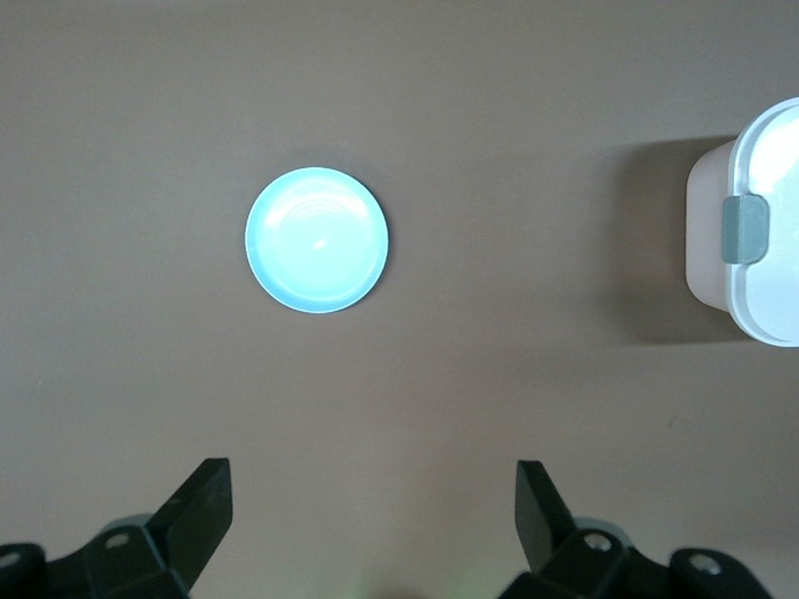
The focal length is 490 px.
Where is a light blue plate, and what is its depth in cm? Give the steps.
Pixel: (317, 231)
Edges: (316, 167), (316, 312)
Size in the image = 312 - 167 = 145 px
Actual size: about 18.5 cm
Distance = focal length * actual size / size in the image = 490 * 18.5 / 145 = 62.5 cm
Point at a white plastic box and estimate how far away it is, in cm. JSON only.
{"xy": [742, 215], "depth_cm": 45.3}
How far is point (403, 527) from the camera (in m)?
0.685
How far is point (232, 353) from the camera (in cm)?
66.3
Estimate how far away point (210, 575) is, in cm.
71.2
